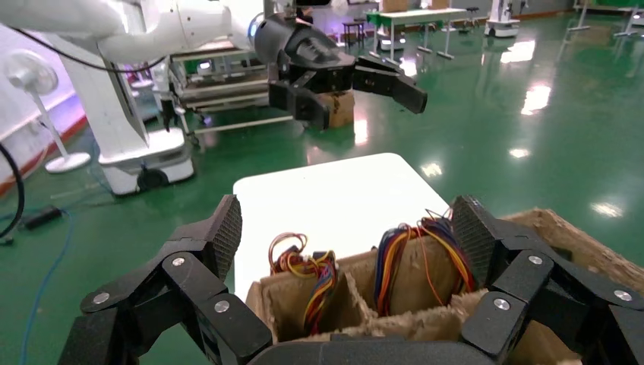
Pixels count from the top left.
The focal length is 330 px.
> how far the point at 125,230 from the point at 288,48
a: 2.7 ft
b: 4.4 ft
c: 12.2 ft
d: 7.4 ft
d
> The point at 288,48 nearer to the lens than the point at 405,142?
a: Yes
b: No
a
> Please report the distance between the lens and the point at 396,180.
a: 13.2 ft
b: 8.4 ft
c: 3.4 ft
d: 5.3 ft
c
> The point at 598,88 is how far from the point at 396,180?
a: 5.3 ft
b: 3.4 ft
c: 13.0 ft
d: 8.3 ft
c
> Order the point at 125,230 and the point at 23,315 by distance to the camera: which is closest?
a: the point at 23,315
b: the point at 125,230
a
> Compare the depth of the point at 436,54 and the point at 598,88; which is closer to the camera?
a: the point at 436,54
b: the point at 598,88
b
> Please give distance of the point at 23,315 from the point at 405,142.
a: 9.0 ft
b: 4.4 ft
a
